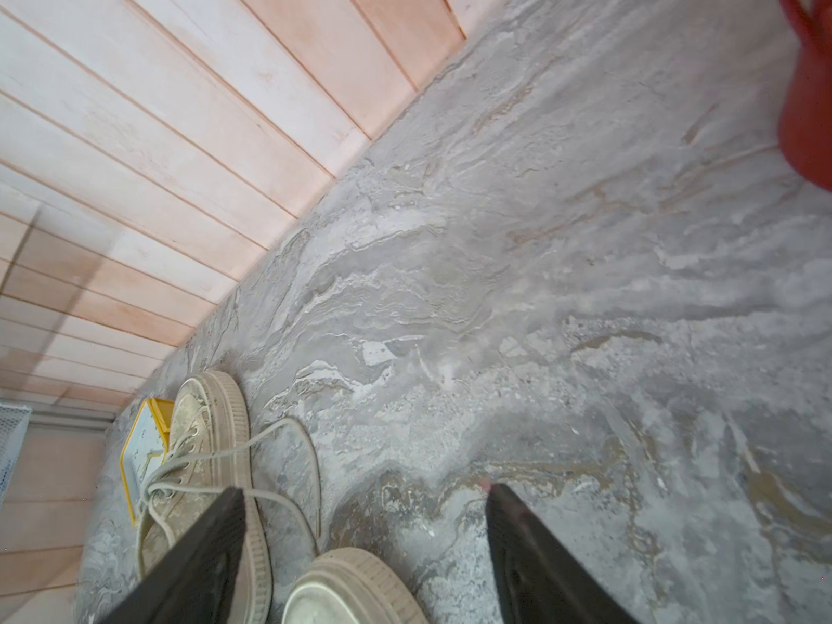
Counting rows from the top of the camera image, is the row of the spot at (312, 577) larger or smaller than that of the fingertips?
The row number is larger for the spot at (312, 577).
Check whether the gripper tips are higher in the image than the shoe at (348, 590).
Yes.
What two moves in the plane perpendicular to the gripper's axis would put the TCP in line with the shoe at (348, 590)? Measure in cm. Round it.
Shift 1 centimeter to the left and 13 centimeters down.
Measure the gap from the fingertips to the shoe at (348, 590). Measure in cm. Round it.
My estimate: 14 centimeters.
